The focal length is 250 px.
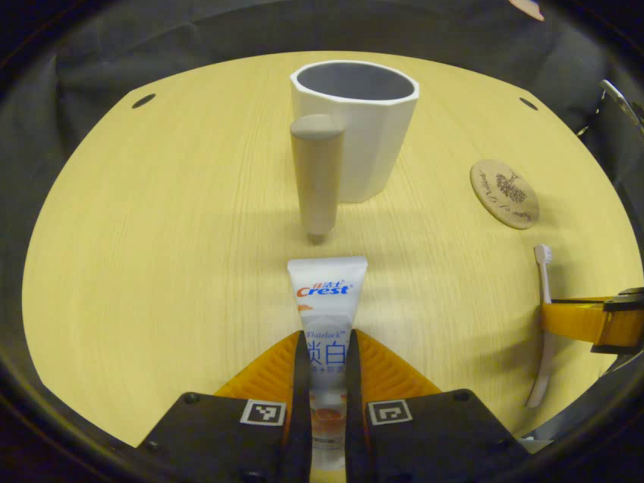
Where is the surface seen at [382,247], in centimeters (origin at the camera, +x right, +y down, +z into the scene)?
(4.4, 0.5, 17.3)

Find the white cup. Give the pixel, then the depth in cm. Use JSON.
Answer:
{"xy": [362, 130], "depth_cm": 12.0}

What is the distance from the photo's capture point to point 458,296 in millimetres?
156

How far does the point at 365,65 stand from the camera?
0.413 ft

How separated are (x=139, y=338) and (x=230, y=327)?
8.9 centimetres

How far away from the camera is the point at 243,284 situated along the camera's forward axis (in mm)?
162

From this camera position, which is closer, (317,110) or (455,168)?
(317,110)

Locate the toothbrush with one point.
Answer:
(545, 361)

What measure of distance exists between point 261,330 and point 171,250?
0.105 meters

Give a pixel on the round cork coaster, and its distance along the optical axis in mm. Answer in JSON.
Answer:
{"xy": [504, 194], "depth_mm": 189}

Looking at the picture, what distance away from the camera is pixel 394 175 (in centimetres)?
20.1

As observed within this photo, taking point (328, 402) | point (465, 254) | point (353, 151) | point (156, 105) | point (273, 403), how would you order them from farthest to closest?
point (156, 105), point (465, 254), point (353, 151), point (328, 402), point (273, 403)

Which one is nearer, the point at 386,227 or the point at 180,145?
the point at 386,227

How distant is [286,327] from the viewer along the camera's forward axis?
0.150 metres

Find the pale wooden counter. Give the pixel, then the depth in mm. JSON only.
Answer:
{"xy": [161, 263], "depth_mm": 169}

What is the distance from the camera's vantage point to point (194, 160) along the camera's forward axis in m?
0.214

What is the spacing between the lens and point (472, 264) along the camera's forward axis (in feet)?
0.543

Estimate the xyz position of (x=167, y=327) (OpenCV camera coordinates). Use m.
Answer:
(-0.118, 0.075, 0.147)

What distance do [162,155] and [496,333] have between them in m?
0.384

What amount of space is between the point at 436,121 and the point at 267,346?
31.6cm

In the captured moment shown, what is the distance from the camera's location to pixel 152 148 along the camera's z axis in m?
0.229
